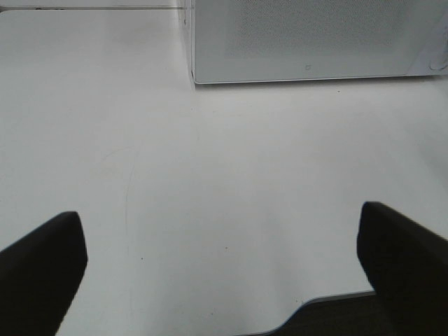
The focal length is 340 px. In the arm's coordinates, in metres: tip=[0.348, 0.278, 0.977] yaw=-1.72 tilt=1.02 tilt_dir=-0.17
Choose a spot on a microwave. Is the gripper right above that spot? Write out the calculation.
Microwave: pixel (240, 41)
Where the gripper would land: below the picture
Offset right in the picture ~ 0.034 m
Offset up in the picture ~ 0.349 m
Picture right, in the arm's axes = (cos(yaw), sin(yaw)) = (cos(-1.72), sin(-1.72)) = (-0.149, -0.989)
Picture up, in the arm's axes = (-sin(yaw), cos(yaw)) = (0.989, -0.149)
Move = offset right * picture right + offset up * picture up = 0.034 * (-0.149, -0.989) + 0.349 * (0.989, -0.149) = (0.340, -0.086) m
Target = tip + move = (0.348, 0.278) + (0.340, -0.086) = (0.688, 0.192) m
Length of the move = sqrt(0.340**2 + (-0.086)**2) = 0.351 m
Lined up (within 0.02 m)? 0.351 >= 0.02, so no
